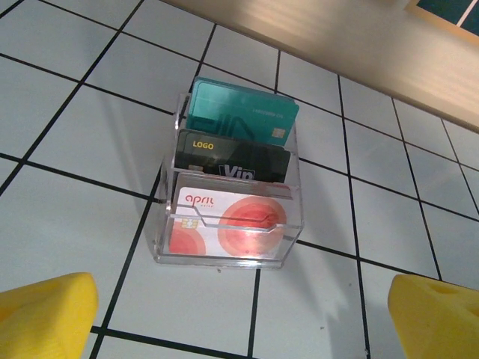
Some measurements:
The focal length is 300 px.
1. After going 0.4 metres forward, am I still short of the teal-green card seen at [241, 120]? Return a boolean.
false
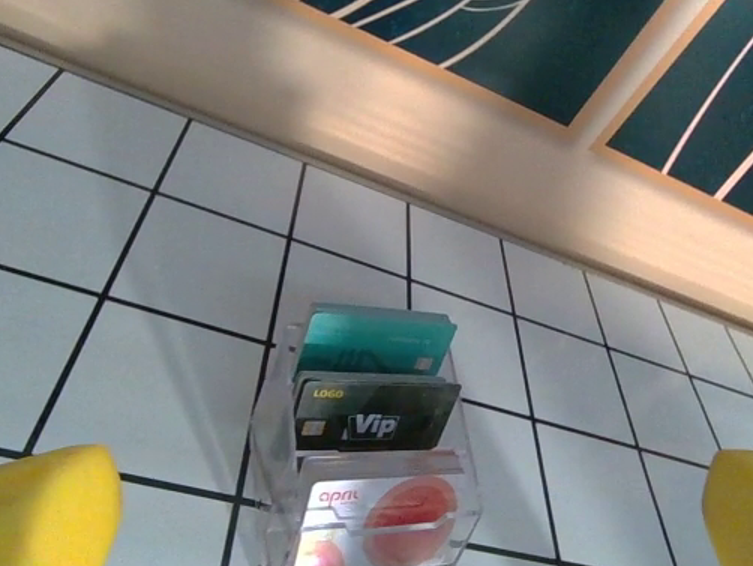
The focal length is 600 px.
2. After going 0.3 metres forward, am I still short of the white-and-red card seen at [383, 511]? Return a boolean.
false
